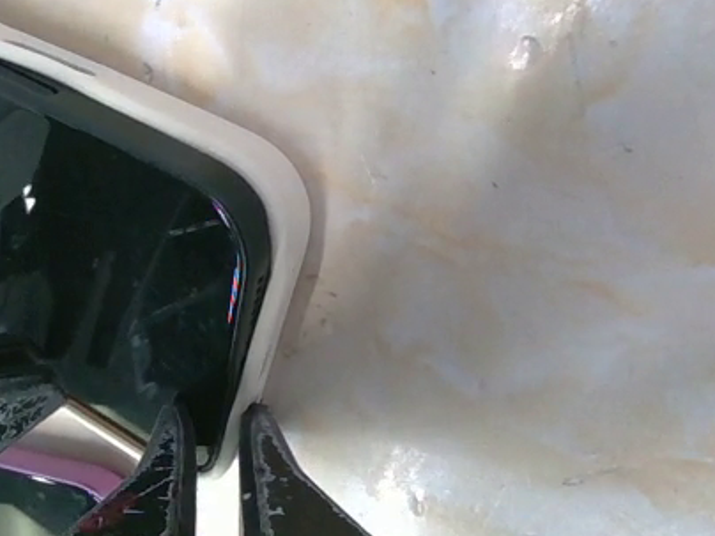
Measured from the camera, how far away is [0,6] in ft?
0.450

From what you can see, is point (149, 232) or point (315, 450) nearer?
point (149, 232)

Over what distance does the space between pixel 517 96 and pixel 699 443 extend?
55mm

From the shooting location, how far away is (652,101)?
10.0 cm

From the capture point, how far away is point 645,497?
0.398ft

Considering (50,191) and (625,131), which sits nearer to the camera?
(625,131)

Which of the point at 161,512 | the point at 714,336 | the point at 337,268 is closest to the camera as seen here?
the point at 161,512

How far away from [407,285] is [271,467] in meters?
0.037

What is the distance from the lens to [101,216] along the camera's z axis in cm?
12.4

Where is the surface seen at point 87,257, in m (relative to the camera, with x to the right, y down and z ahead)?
(-0.048, -0.002, 0.130)

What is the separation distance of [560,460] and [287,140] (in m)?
0.067

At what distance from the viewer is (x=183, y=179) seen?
0.113 meters

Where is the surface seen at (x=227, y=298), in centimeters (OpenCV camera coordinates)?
(-2.1, 0.5, 11.9)

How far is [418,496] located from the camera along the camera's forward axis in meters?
0.141

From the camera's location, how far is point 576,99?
103 millimetres

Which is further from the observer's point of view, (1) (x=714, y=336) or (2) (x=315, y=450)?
(2) (x=315, y=450)

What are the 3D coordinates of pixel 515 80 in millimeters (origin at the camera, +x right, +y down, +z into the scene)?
(20, -24, 105)

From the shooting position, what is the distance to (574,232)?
11.0 cm

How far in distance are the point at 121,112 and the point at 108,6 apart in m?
0.021

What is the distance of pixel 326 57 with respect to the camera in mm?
115

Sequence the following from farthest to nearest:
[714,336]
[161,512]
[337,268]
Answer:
[337,268] → [714,336] → [161,512]

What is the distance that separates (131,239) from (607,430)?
80mm
